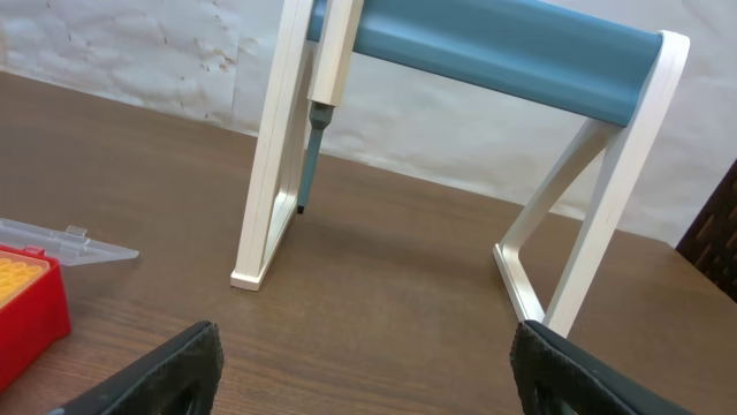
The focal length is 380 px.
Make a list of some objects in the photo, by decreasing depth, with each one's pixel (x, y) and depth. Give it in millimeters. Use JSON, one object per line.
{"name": "dark brown woven object", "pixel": [711, 242], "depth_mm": 671}
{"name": "red pipette tip box", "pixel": [33, 307], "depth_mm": 224}

